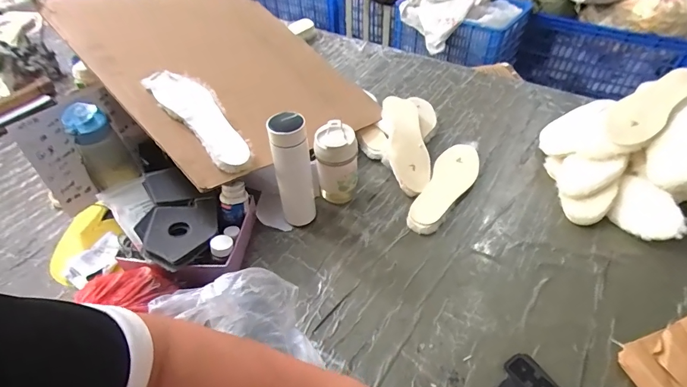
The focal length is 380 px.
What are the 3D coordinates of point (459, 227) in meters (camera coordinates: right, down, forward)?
(0.224, 0.066, 0.740)

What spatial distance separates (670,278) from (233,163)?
29.63 inches

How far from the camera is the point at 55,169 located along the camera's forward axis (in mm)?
699

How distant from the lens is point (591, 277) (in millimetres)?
650

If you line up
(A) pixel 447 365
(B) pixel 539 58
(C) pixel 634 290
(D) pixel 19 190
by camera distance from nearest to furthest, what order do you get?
(A) pixel 447 365, (C) pixel 634 290, (D) pixel 19 190, (B) pixel 539 58

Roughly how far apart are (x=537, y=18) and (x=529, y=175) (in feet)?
4.936

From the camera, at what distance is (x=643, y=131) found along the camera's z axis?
27.88 inches

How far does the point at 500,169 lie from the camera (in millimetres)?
845

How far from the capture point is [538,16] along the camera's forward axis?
1.917 meters

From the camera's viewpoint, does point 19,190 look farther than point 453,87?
No

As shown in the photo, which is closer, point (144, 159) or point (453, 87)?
point (144, 159)

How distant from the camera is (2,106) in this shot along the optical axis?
93.6 cm

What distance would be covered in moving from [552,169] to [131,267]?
0.825m

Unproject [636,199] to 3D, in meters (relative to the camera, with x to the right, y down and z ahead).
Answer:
(0.528, 0.011, 0.687)

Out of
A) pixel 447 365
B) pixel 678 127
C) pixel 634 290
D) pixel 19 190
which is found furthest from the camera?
pixel 19 190

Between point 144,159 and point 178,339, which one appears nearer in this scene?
point 178,339

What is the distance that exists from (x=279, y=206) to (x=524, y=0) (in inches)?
66.19

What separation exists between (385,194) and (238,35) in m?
0.541

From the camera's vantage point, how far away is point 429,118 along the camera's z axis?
36.53 inches

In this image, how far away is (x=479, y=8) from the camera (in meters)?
1.816

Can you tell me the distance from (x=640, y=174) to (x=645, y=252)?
0.148 m

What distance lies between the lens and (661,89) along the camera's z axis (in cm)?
73.6

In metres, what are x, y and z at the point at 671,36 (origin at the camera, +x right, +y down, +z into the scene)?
(1.449, -0.695, 1.686)
